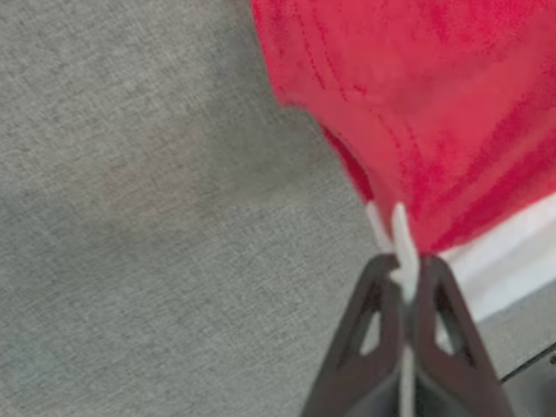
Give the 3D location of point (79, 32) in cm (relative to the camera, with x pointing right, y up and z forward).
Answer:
(-5.6, 5.1, 19.6)

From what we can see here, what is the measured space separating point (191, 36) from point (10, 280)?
9.4 centimetres

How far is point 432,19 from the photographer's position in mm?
194

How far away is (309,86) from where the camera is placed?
190 mm

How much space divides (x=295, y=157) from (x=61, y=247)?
7.9 centimetres

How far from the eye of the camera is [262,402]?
0.237 metres

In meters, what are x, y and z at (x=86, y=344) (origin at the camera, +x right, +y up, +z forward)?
(-0.062, -0.045, 0.218)

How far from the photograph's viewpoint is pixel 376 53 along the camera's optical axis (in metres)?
0.190

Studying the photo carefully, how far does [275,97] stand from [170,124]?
0.034 m

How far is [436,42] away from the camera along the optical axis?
19.3cm

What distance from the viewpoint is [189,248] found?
21.6 cm

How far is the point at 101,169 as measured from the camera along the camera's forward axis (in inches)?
8.09

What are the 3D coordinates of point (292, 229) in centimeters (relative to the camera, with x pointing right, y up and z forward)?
(0.5, -0.7, 22.1)

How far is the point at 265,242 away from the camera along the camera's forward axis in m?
0.220

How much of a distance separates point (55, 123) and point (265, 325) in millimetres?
95

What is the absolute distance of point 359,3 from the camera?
194 mm
